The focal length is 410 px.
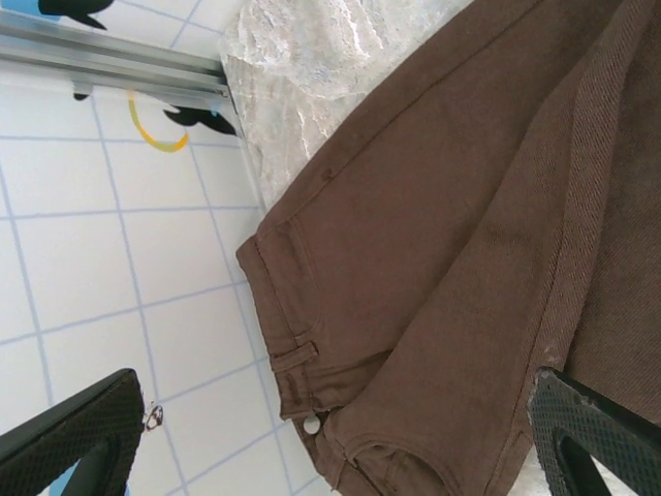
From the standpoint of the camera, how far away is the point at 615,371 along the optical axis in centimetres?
19.4

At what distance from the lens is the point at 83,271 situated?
0.339 meters

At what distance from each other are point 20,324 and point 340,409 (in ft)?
0.833

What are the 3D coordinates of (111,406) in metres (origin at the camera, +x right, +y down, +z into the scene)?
(-0.045, 0.032, 0.083)

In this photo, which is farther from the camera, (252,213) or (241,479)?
(252,213)

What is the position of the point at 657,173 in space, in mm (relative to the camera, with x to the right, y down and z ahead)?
(144, -35, 176)

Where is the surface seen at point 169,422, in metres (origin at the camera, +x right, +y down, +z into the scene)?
(-0.138, 0.148, 0.349)

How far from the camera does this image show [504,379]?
22.6 centimetres

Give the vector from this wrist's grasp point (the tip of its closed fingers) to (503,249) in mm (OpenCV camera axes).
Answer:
(94, -34, 126)

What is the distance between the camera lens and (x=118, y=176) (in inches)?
15.08

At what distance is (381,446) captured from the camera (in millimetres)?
299

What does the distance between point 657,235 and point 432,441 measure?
7.05 inches

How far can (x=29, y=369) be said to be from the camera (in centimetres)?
29.6

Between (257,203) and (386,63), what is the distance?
0.790ft

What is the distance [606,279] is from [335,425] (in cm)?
22.3

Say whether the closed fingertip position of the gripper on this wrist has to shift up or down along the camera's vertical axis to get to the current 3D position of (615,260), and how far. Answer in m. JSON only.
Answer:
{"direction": "up", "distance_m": 0.029}

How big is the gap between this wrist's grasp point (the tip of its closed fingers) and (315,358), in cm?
28.4

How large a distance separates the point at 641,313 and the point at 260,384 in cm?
33.4

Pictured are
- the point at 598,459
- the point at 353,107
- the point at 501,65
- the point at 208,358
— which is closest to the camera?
the point at 598,459

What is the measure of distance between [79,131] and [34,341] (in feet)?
0.628

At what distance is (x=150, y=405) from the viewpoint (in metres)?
0.343

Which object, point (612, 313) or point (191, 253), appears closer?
point (612, 313)

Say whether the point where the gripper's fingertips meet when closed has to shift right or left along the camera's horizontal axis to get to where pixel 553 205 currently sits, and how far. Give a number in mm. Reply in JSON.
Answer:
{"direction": "right", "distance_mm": 108}

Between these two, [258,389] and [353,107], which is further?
[258,389]

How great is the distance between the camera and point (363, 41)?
30.2 cm

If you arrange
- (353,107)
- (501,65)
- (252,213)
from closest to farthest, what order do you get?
(501,65), (353,107), (252,213)

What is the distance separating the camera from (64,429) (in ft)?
0.228
